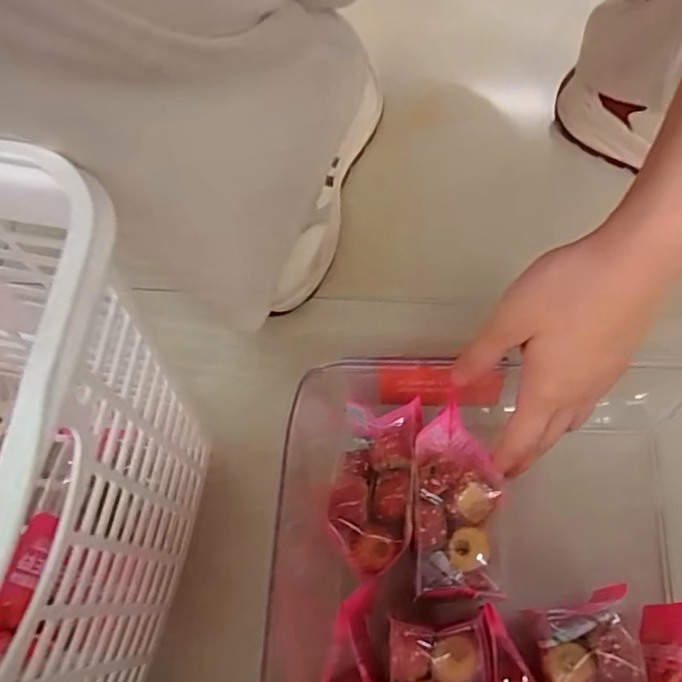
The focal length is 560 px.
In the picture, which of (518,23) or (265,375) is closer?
(265,375)

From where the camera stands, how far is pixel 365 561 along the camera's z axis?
1.064 feet

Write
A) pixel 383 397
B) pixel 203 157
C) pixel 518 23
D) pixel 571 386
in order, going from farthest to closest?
pixel 518 23 → pixel 383 397 → pixel 203 157 → pixel 571 386

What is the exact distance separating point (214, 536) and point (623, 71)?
0.46 m

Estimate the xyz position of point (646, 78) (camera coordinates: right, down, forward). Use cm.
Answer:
(22.7, -18.7, 42.1)

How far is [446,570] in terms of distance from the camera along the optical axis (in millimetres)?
304

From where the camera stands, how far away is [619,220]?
9.14 inches

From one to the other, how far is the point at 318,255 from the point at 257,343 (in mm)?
86

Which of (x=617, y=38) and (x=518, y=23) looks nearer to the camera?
(x=617, y=38)

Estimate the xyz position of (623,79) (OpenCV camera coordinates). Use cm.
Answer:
(21.9, -19.5, 44.2)

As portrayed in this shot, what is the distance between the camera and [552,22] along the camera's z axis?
62.8 cm

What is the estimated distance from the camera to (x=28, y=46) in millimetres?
212

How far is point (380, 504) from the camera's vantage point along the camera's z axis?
33.6 centimetres

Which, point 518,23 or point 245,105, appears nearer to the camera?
point 245,105

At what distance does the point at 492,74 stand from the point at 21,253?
0.54 meters

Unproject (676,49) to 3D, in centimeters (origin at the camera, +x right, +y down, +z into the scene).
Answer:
(22.7, -19.1, 38.5)

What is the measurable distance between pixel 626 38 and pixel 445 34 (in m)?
0.28

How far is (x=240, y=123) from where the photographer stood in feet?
1.18

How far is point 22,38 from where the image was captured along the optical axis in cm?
20.6

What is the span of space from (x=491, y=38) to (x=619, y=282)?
51.1 cm

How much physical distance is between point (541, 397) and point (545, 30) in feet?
1.69

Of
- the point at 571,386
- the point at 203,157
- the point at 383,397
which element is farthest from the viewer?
the point at 383,397

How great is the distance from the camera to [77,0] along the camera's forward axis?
0.20 meters
